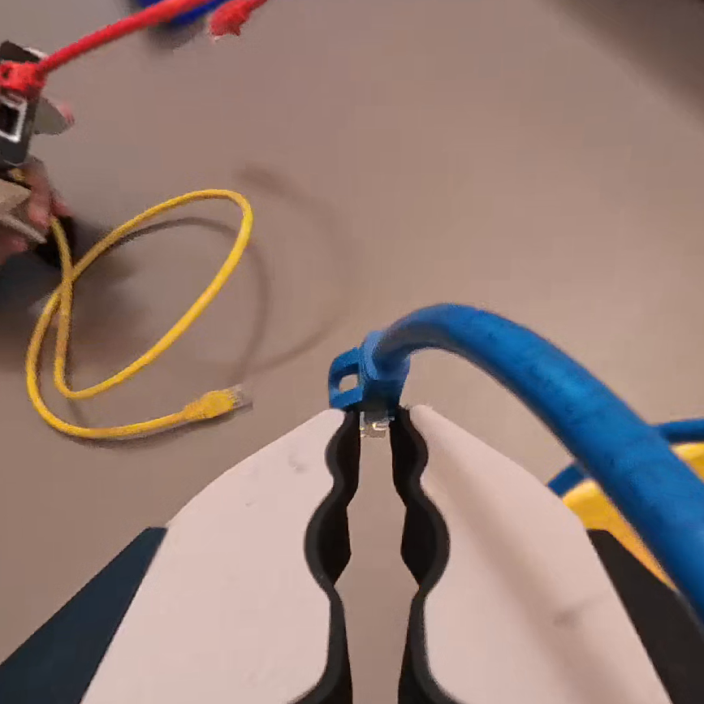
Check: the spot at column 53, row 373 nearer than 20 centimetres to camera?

No.

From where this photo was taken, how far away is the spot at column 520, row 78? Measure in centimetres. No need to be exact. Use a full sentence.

The camera is separated from the spot at column 520, row 78 by 46 centimetres.

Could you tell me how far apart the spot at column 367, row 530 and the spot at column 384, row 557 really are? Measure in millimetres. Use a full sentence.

The spot at column 367, row 530 and the spot at column 384, row 557 are 18 millimetres apart.

